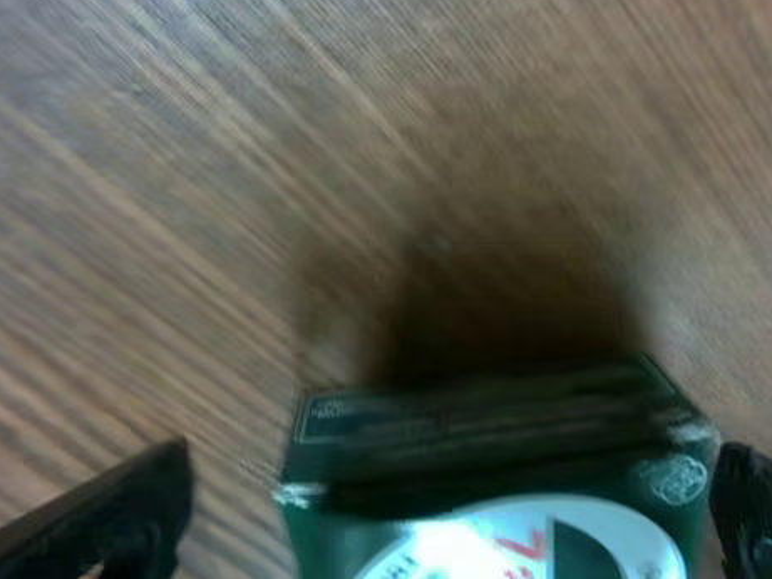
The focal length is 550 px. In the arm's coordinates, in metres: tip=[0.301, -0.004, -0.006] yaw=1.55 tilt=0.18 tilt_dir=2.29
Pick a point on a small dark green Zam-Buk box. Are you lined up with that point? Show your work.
Small dark green Zam-Buk box: pixel (521, 477)
Going straight down, the gripper lands at: (448, 470)
Offset right in the image ~ 0.008 m
Offset up in the image ~ 0.012 m
Image right, in the arm's axes = (cos(yaw), sin(yaw)) = (cos(1.55), sin(1.55)) = (0.021, 1.000)
Image up, in the arm's axes = (-sin(yaw), cos(yaw)) = (-1.000, 0.021)
Move = offset right * image right + offset up * image up = 0.008 * (0.021, 1.000) + 0.012 * (-1.000, 0.021) = (-0.012, 0.008) m
New position = tip + move = (0.301, -0.004) + (-0.012, 0.008) = (0.289, 0.004) m
Length of the move = sqrt((-0.012)**2 + 0.008**2) = 0.014 m
Lined up (within 0.02 m)? 0.014 < 0.02, so yes
